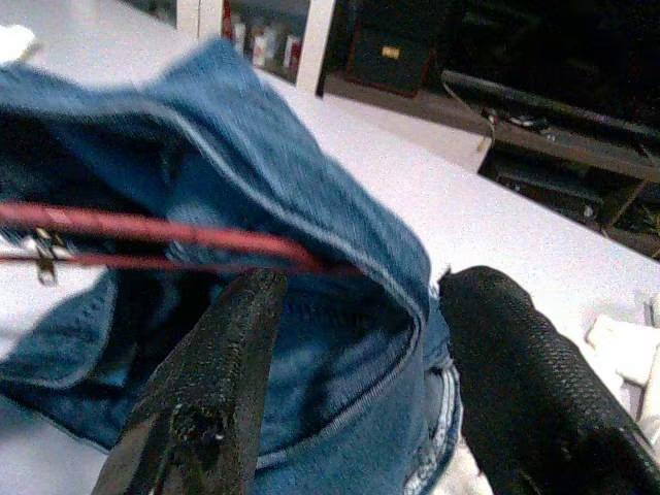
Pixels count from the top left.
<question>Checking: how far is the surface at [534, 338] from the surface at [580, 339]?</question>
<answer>404 millimetres</answer>
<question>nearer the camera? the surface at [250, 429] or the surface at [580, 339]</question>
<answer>The surface at [250, 429]</answer>
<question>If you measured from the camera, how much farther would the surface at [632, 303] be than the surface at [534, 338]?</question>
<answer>415 millimetres</answer>
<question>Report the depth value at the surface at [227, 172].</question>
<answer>87 millimetres</answer>
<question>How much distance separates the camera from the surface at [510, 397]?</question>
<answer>68 millimetres</answer>
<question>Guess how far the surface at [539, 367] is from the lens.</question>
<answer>64 millimetres</answer>
